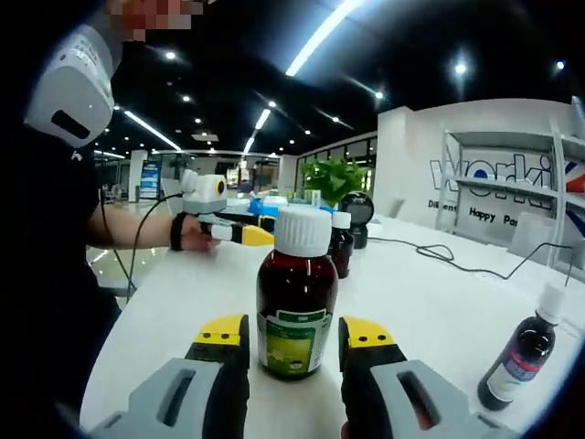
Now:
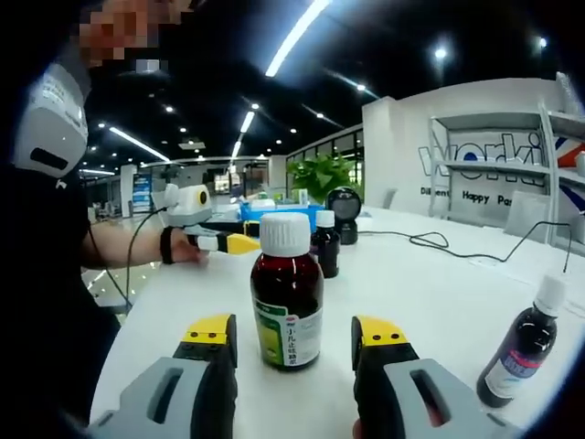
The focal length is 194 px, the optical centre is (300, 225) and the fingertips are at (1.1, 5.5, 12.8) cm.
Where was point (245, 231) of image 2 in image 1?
[259, 225]
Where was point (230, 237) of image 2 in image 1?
[246, 228]
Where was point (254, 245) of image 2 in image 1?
[269, 239]
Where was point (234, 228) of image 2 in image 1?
[249, 220]
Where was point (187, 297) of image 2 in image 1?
[194, 287]
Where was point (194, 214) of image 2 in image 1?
[209, 203]
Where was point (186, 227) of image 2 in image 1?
[200, 214]
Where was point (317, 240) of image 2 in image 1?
[332, 240]
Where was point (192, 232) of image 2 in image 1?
[207, 220]
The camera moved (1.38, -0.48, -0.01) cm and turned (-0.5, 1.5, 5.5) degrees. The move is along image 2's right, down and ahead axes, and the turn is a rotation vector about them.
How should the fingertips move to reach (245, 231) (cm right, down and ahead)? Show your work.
Same point in image 1: (259, 225)
Lens distortion: small
Corrected for the turn = (259, 225) rotated by (0.5, -1.5, -5.5) degrees = (254, 228)
Shift in x = 254 − 245 = 9 px, too small to triangulate
Depth ≈ 33.2 cm
Right of the camera ≈ -9.7 cm
Down from the camera ≈ 1.1 cm
From the fingertips = (right, down, depth) − fingertips = (-9.7, 1.1, 33.2) − (1.1, 5.5, 12.8) = (-10.8, -4.4, 20.4) cm
Between the fingers? no
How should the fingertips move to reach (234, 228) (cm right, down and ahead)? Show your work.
Same point in image 1: (249, 220)
Lens distortion: small
Corrected for the turn = (249, 220) rotated by (0.5, -1.5, -5.5) degrees = (243, 223)
Shift in x = 243 − 234 = 9 px, too small to triangulate
Depth ≈ 32.6 cm
Right of the camera ≈ -11.6 cm
Down from the camera ≈ 0.5 cm
From the fingertips = (right, down, depth) − fingertips = (-11.6, 0.5, 32.6) − (1.1, 5.5, 12.8) = (-12.7, -5.0, 19.8) cm
Between the fingers? no
